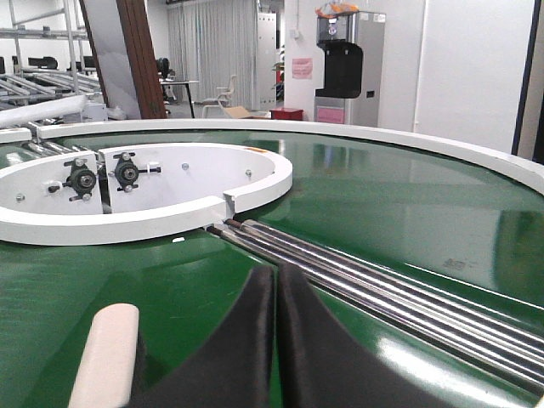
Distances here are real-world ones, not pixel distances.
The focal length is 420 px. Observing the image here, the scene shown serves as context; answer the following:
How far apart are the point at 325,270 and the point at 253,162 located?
55.4 centimetres

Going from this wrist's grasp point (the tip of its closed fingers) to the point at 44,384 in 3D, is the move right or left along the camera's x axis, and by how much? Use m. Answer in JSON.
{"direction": "left", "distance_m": 0.191}

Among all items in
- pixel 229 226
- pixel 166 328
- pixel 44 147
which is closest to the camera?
pixel 166 328

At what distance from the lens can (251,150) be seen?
1.09 meters

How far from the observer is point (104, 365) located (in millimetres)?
247

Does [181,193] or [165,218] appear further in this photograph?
[181,193]

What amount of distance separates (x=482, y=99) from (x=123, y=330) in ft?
11.59

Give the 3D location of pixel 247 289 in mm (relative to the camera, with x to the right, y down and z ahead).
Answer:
(-6, 23, 98)

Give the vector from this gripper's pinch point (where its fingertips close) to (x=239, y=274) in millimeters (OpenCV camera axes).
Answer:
(-41, 77, 413)

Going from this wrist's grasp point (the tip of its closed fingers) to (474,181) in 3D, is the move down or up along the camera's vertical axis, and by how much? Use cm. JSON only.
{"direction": "up", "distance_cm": 5.0}

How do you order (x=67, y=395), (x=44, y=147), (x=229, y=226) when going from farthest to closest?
(x=44, y=147) → (x=229, y=226) → (x=67, y=395)

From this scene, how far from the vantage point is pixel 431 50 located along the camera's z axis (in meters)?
3.46

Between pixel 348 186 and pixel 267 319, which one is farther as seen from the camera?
pixel 348 186

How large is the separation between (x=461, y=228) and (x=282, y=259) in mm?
308

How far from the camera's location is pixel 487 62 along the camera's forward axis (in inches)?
125.33

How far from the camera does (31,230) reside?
1.990 ft

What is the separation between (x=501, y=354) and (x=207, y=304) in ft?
0.95

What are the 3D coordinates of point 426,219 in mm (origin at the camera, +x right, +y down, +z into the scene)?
(262, 50, 717)

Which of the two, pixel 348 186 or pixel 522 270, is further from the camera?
pixel 348 186

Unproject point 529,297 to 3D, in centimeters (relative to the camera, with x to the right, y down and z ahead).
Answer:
(28.8, 11.9, 47.3)

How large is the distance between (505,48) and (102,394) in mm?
3554

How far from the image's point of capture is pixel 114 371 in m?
0.24

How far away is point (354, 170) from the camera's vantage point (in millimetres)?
1052

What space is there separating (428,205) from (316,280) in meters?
0.37

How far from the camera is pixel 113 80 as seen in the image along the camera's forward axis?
7.343 ft

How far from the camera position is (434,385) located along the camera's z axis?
0.34 metres

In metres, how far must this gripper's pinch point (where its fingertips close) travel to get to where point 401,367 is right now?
0.30
